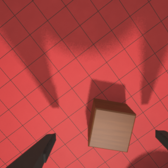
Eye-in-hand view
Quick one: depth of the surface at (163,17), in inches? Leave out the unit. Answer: 4.4
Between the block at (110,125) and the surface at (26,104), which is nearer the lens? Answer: block at (110,125)
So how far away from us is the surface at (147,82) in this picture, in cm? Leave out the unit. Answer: 12.0
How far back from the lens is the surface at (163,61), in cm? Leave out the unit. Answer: 11.7
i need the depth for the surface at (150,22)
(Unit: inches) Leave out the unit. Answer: 4.5
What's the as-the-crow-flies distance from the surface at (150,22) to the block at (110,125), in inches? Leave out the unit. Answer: 3.3
